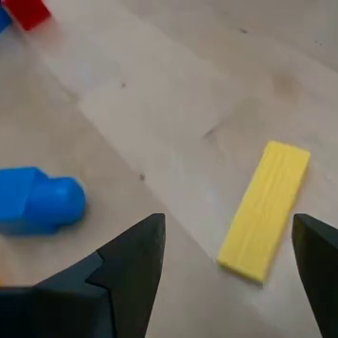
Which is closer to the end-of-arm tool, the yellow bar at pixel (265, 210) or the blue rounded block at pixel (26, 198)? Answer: yellow bar
